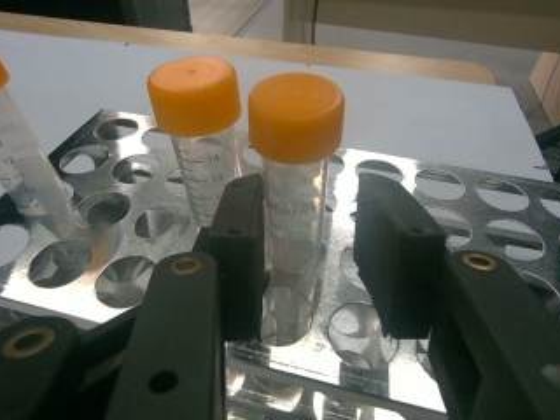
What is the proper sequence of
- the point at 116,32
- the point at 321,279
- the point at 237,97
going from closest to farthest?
the point at 237,97, the point at 321,279, the point at 116,32

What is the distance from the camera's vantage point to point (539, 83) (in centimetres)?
175.4

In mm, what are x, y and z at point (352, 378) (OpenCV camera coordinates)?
(18, 42, 93)

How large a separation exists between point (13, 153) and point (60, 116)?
8.93 inches

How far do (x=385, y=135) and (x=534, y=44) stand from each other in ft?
4.525

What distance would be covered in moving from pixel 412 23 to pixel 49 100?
54.48 inches

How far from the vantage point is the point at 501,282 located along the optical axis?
66 millimetres

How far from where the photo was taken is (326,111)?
77 mm

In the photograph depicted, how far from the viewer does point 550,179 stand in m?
0.268

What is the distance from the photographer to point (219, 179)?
0.092m

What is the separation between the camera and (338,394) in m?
0.095

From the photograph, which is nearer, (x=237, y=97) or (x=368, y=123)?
(x=237, y=97)

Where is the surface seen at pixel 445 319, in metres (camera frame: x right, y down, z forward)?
(0.032, 0.021, 0.073)

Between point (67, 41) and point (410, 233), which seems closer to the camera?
point (410, 233)

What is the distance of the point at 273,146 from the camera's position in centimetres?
8.0

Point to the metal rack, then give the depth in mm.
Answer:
[473, 217], 133 mm

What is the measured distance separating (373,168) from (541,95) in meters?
2.009

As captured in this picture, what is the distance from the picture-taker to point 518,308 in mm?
60
